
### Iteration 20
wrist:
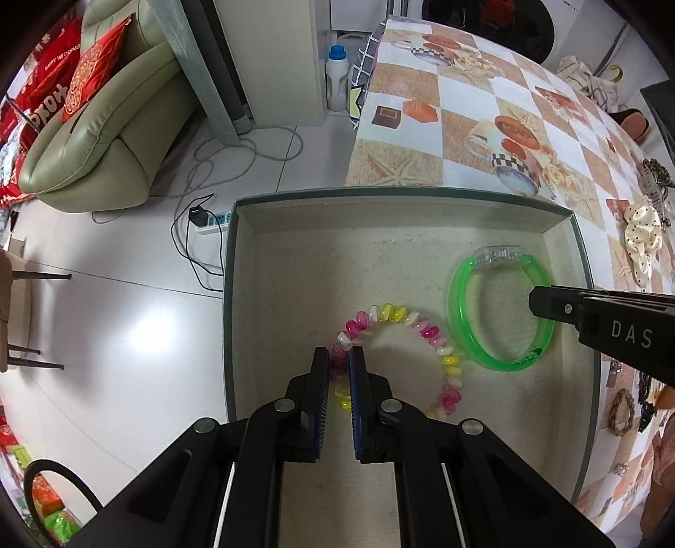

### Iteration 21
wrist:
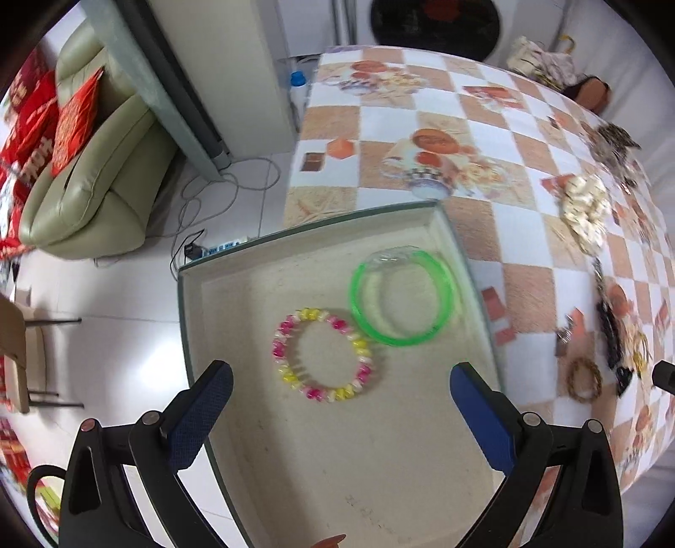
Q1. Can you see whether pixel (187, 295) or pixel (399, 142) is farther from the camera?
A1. pixel (399, 142)

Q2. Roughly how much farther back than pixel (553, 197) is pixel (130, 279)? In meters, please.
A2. 0.637

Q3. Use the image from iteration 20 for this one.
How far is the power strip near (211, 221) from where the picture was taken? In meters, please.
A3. 0.740

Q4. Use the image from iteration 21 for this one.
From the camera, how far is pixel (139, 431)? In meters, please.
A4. 0.054

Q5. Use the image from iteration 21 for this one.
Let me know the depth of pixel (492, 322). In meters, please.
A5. 0.193

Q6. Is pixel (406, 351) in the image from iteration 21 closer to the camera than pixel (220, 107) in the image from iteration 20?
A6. yes

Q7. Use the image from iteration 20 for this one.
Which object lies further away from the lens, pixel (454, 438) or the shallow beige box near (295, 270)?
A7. shallow beige box near (295, 270)

